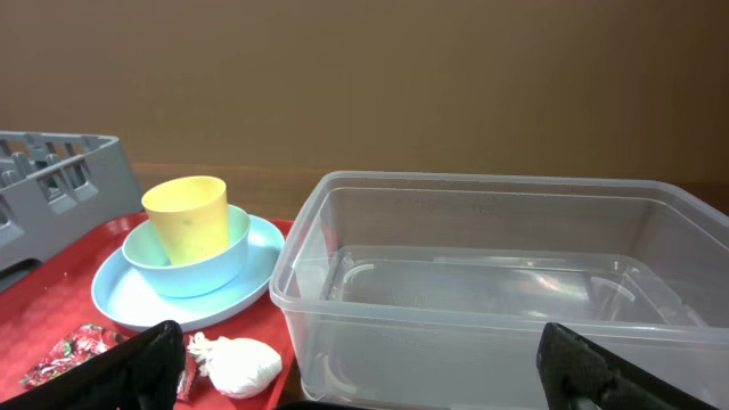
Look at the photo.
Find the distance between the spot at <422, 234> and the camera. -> 14.9 inches
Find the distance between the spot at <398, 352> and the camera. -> 8.9 inches
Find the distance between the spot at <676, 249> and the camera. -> 12.4 inches
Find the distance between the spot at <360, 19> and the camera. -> 19.9 inches
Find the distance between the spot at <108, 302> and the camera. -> 13.3 inches
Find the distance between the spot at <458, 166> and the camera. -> 23.1 inches
